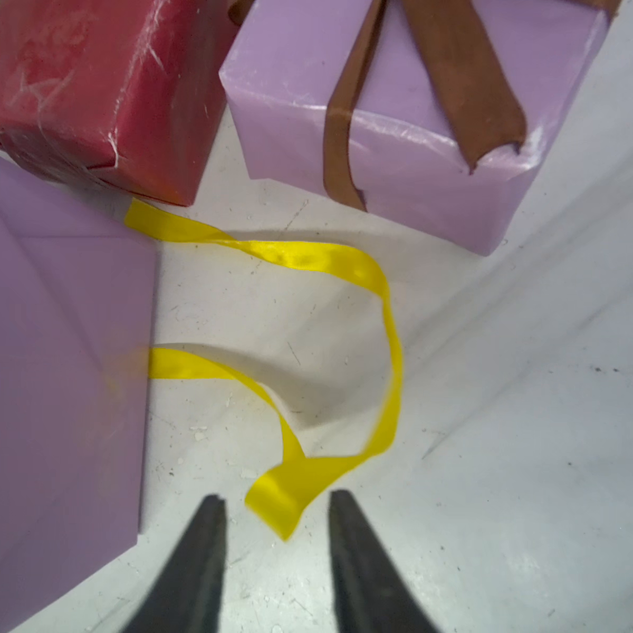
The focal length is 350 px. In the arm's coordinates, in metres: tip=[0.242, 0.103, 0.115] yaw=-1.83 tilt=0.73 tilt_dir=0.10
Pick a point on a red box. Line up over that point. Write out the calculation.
Red box: at (91, 88)
Spot straight below the gripper: (332, 451)
Error right in the image ≈ -0.105 m
Error up in the image ≈ 0.168 m
Image right, in the arm's axes = (cos(yaw), sin(yaw)) = (cos(-1.83), sin(-1.83)) = (-0.256, -0.967)
Image up, in the arm's axes = (-sin(yaw), cos(yaw)) = (0.967, -0.256)
Move = error right × image right + error up × image up = -0.105 × (-0.256, -0.967) + 0.168 × (0.967, -0.256) = (0.189, 0.059) m
New position = tip + move = (0.242, 0.103) + (0.189, 0.059) = (0.431, 0.162) m
Distance to move = √(0.189² + 0.059²) = 0.198 m
Already lined up (within 0.02 m)? 0.198 ≥ 0.02, so no
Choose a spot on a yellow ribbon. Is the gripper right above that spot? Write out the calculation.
Yellow ribbon: at (348, 262)
Spot straight below the gripper: (332, 451)
Error right in the image ≈ 0.013 m
Error up in the image ≈ 0.096 m
Image right, in the arm's axes = (cos(yaw), sin(yaw)) = (cos(-1.83), sin(-1.83)) = (-0.256, -0.967)
Image up, in the arm's axes = (-sin(yaw), cos(yaw)) = (0.967, -0.256)
Move = error right × image right + error up × image up = 0.013 × (-0.256, -0.967) + 0.096 × (0.967, -0.256) = (0.090, -0.037) m
New position = tip + move = (0.242, 0.103) + (0.090, -0.037) = (0.332, 0.066) m
Distance to move = √(0.090² + (-0.037)²) = 0.097 m
Lined up (within 0.02 m)? 0.097 ≥ 0.02, so no
